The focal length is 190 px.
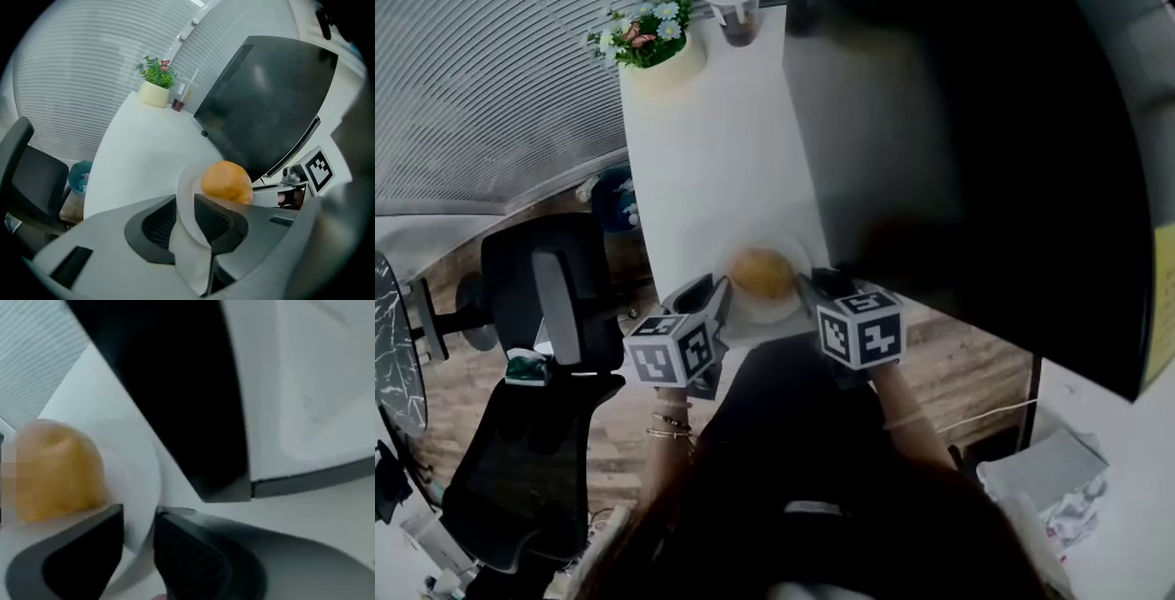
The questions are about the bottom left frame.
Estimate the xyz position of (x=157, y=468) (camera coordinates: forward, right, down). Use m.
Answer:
(0.131, -0.020, 0.013)

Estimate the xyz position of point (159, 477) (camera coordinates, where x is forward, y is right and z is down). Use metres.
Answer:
(0.127, -0.018, 0.018)

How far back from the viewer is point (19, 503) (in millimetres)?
95

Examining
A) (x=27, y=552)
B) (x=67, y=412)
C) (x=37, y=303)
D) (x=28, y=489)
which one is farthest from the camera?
(x=37, y=303)

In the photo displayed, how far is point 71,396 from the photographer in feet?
0.83

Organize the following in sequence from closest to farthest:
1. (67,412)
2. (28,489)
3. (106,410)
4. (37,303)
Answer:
(28,489) → (106,410) → (67,412) → (37,303)

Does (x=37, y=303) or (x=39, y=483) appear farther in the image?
(x=37, y=303)

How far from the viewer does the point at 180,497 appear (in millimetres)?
117

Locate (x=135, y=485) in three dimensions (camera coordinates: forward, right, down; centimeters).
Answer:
(12.9, -3.4, 2.5)

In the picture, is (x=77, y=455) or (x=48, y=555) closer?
(x=48, y=555)

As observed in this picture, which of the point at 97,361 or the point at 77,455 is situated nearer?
the point at 77,455

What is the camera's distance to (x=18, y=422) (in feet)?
2.88

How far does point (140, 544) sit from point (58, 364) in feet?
2.40

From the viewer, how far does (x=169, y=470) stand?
12.9cm

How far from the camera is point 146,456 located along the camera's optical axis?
14.0 centimetres

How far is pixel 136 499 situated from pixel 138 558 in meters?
0.04

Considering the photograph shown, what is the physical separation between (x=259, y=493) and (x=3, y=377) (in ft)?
3.45

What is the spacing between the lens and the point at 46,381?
2.028 feet

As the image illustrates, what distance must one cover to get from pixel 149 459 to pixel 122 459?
25 mm

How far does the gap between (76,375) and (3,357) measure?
0.62 m

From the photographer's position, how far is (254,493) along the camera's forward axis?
0.249 ft

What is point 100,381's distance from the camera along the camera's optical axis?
0.799ft

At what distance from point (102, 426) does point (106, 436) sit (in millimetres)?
18
